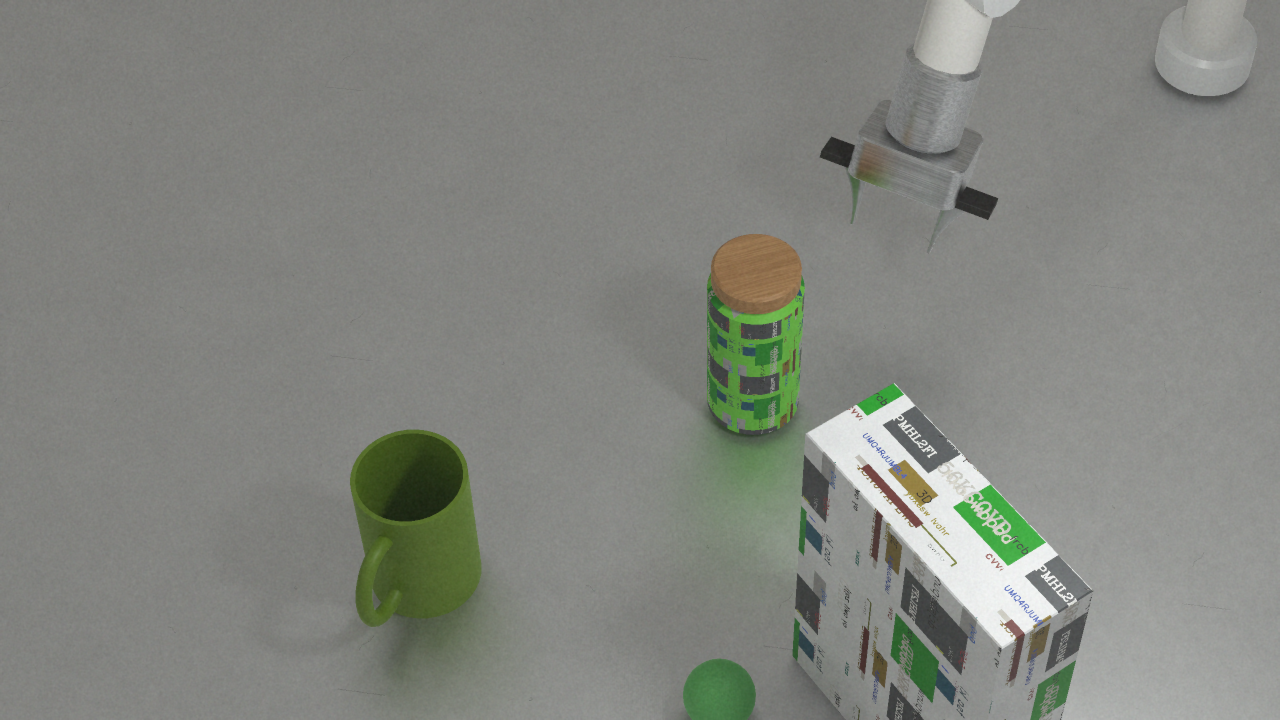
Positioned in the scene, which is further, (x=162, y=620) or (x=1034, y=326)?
(x=1034, y=326)

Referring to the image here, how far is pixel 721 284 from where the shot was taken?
1355 mm

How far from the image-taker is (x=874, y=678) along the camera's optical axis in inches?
49.31

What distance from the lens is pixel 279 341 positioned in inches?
59.61

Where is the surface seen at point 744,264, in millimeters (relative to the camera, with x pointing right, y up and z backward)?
(64, 58, -1364)

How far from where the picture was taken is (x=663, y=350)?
4.926ft

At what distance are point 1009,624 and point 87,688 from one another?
57.7cm

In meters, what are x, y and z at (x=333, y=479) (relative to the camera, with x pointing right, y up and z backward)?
(-0.198, -0.077, -1.441)

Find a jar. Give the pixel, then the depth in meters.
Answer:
(754, 333), 1.367 meters

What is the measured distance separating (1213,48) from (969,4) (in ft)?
1.201

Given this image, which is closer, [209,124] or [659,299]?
[659,299]

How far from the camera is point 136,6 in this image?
5.660 feet

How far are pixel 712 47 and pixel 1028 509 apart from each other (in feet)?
1.529

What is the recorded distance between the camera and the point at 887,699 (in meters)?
1.250

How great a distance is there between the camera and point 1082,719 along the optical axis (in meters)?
1.320

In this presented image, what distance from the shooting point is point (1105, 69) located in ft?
5.440

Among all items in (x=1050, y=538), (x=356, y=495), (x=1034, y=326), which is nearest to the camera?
(x=356, y=495)

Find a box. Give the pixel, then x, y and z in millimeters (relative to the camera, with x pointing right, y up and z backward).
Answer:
(925, 579), at (144, -111, -1129)
